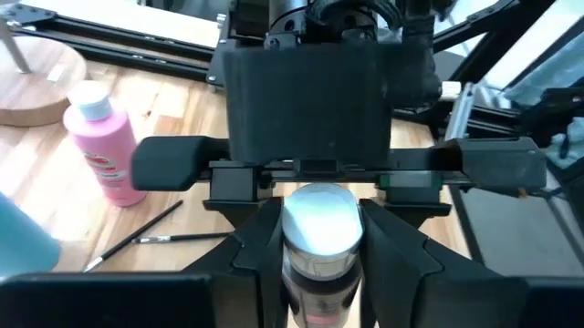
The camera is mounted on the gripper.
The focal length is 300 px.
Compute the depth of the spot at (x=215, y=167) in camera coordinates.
14.5 cm

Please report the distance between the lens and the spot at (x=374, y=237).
8.4 cm

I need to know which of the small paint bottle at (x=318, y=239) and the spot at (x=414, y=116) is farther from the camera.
the spot at (x=414, y=116)

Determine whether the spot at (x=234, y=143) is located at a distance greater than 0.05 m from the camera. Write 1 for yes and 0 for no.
1

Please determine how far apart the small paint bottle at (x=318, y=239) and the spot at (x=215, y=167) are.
7.6 cm

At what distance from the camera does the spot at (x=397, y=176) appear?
13.9 cm

